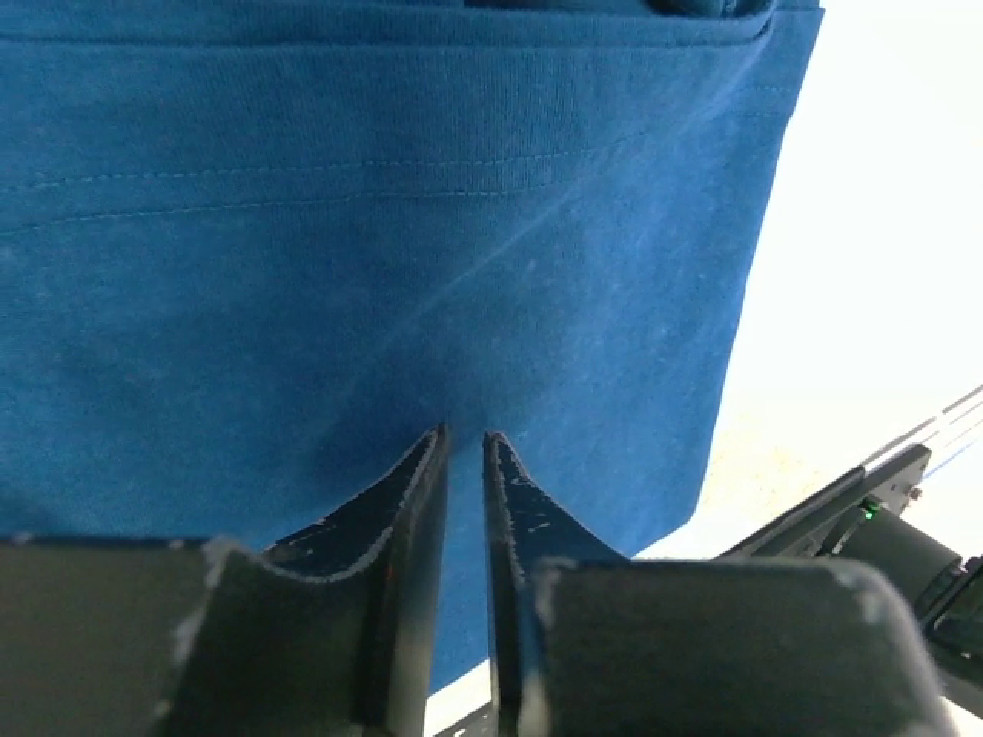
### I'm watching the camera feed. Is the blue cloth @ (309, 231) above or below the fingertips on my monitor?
above

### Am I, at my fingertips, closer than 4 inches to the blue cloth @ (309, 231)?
yes

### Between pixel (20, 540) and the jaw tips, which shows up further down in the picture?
pixel (20, 540)

